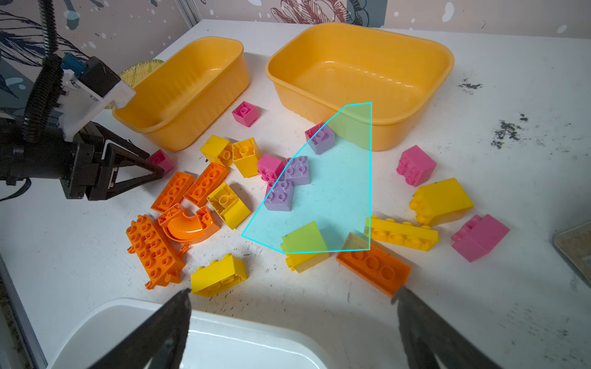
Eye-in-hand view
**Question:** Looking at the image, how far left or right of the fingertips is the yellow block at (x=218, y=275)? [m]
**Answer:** left 0.076

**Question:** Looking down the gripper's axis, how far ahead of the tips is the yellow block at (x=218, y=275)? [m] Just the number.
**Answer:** 0.088

